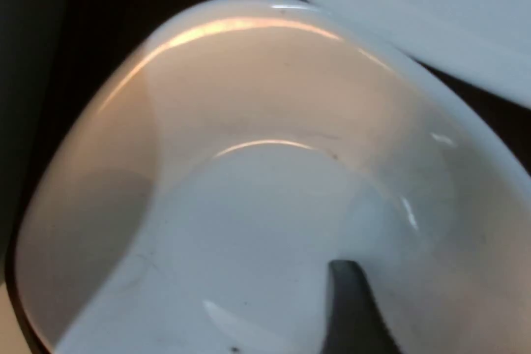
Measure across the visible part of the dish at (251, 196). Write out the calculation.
True size ≈ 13.2 cm
Edge pixels: (43, 177), (529, 177)
Size in the image = 529 - 43 = 486 px
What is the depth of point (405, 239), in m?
0.127
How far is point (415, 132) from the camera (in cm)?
11.6
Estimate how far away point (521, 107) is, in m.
0.103
